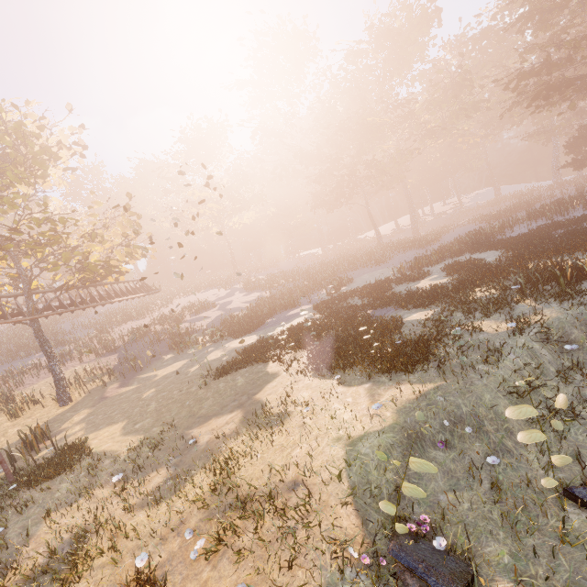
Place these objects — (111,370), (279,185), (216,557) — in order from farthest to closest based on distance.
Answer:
1. (279,185)
2. (111,370)
3. (216,557)

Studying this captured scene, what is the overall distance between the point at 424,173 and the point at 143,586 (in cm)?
7955

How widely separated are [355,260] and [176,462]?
116 ft

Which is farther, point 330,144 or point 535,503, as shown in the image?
point 330,144

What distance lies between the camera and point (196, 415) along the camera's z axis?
12.4 metres

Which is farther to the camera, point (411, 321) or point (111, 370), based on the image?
point (111, 370)

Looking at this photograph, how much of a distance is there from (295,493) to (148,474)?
255 inches

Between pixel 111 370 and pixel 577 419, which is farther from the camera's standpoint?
pixel 111 370

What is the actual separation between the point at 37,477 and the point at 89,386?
1334cm

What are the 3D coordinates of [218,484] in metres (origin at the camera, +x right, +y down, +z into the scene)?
(-1.92, 4.92, 7.55)

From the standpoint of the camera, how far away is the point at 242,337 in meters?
23.9

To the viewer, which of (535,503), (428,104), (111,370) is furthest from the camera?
(428,104)

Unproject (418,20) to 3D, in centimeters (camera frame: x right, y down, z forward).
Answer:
(1876, -4088, 4397)

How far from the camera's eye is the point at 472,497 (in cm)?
539

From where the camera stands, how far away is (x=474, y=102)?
1671 inches

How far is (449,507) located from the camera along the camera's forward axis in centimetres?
564

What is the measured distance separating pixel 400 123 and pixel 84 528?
52.6 metres

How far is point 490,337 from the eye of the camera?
8.93 metres

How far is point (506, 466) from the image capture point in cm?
597

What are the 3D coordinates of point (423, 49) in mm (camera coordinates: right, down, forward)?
(20976, -39507, 47438)

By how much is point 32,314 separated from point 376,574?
2471cm

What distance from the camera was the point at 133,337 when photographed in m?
13.8

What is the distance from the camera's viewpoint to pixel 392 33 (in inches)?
1740
